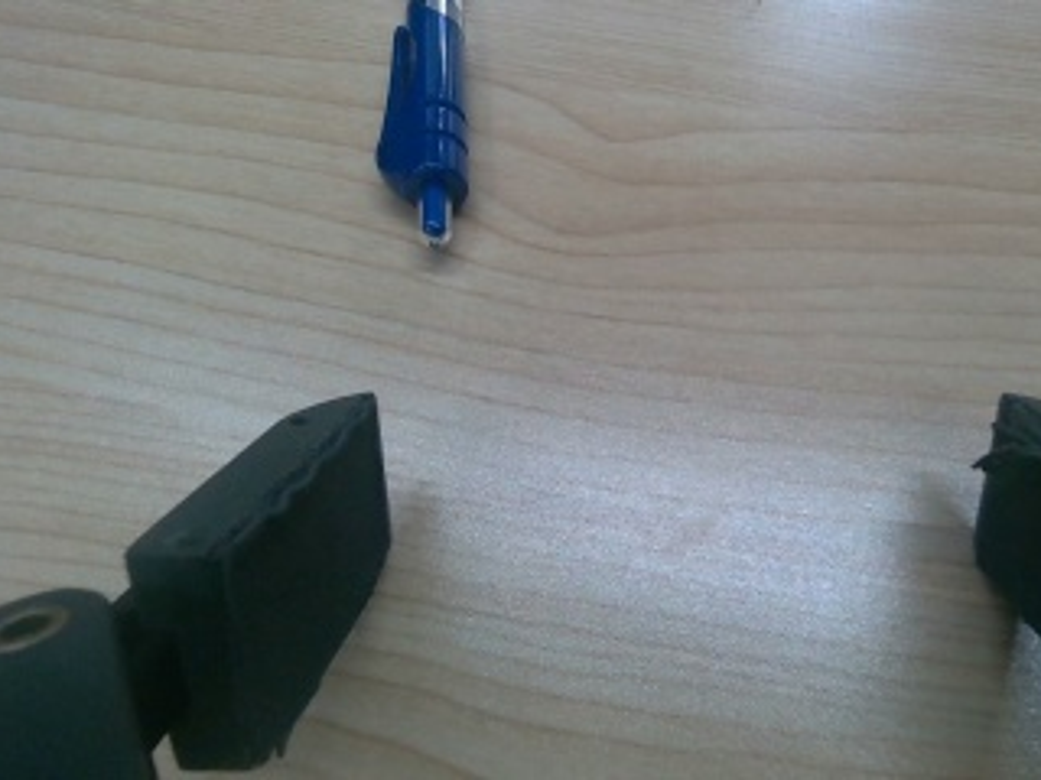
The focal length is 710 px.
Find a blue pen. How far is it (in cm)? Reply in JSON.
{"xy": [421, 147], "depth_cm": 12.5}
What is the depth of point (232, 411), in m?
0.113
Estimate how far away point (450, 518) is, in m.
0.105
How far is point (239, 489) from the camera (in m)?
0.067
